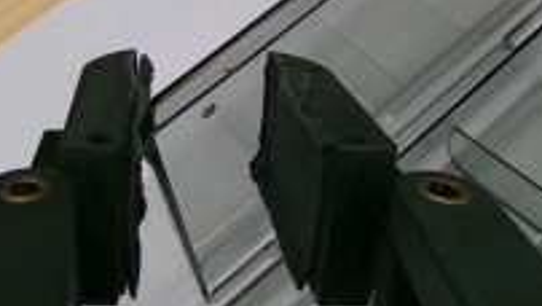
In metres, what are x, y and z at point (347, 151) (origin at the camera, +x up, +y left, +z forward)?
(0.000, -0.010, 0.081)

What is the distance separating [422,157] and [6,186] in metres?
0.215

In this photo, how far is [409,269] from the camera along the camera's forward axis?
0.248ft

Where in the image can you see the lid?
(401,1)

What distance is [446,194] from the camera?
8.0 centimetres

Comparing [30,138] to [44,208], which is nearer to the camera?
[44,208]

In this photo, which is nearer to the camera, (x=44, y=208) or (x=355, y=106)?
(x=44, y=208)

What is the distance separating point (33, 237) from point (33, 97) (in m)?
0.252

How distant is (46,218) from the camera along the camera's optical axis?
0.066m

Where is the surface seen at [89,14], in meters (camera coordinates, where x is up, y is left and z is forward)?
(0.079, 0.103, 0.317)

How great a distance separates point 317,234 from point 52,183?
0.125 feet

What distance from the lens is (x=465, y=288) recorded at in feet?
0.210

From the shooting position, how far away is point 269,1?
315 millimetres

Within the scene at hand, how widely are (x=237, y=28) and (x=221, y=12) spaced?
1.5cm

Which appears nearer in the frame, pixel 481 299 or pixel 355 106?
pixel 481 299

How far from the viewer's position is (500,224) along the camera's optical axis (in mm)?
74

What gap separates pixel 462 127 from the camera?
0.273m

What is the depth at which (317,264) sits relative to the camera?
8.9 cm
